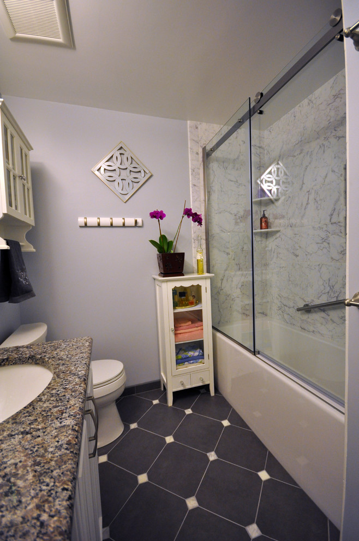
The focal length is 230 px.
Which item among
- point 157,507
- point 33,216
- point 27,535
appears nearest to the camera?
point 27,535

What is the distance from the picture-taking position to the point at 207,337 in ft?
6.40

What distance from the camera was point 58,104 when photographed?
181cm

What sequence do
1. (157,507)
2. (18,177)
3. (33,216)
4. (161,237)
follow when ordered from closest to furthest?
1. (157,507)
2. (18,177)
3. (33,216)
4. (161,237)

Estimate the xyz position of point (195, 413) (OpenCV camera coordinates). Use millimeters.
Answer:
(119, 1097, 1774)

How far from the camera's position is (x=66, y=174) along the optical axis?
1.86m

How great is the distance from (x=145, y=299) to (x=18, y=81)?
1813 millimetres

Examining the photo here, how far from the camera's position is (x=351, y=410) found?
0.81m

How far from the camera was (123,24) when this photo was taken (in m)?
1.23

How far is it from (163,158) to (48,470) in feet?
7.13

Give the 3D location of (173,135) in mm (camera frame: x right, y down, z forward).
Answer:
(-57, -1233, 2115)

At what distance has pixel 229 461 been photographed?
1349mm

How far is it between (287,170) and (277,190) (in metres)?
0.17

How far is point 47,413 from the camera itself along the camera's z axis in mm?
565

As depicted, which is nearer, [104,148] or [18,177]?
[18,177]

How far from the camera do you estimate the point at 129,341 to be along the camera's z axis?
207 centimetres

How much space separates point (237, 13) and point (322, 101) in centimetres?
76

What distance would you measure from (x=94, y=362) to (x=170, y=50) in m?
2.16

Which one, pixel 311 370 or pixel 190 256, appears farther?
pixel 190 256

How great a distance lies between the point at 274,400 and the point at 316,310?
0.79 metres

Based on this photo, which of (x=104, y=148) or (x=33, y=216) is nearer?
(x=33, y=216)

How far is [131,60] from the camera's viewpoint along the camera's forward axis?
1442mm

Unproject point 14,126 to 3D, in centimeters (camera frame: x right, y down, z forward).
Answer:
(-96, -83, 134)
